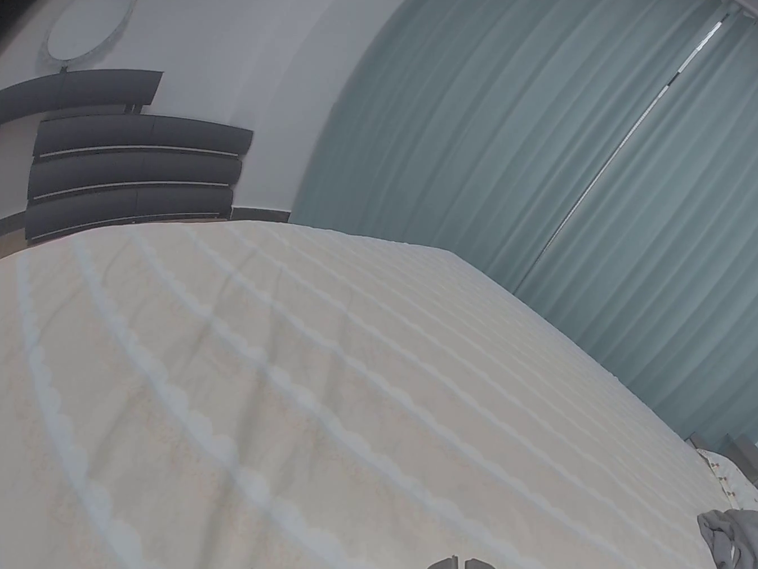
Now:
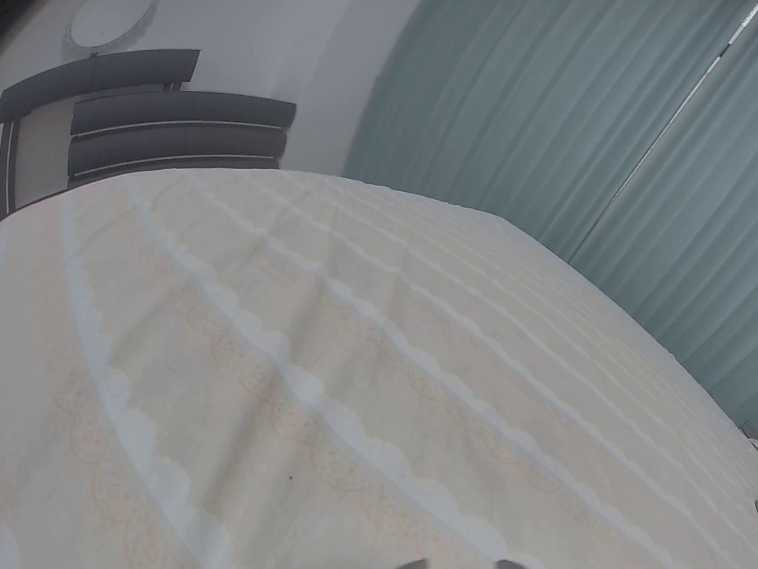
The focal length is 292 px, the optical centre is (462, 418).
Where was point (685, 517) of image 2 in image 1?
[610, 552]
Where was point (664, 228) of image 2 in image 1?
[606, 255]
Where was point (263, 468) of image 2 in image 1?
[229, 563]
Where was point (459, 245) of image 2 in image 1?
[399, 298]
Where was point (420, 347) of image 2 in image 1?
[353, 430]
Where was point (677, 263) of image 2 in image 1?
[620, 288]
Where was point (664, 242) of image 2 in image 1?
[607, 268]
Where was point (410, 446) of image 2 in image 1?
[345, 530]
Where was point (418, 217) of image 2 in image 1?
[361, 269]
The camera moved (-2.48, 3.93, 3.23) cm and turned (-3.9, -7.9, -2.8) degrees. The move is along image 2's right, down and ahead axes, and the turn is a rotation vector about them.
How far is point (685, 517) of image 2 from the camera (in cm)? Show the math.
Match in image 1: (610, 552)
Lens distortion: too large to triangulate
Depth by eye ~ 23.4 cm
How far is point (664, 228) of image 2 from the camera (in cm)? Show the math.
Match in image 1: (606, 255)
Lens distortion: too large to triangulate
Depth by eye ~ 101.7 cm
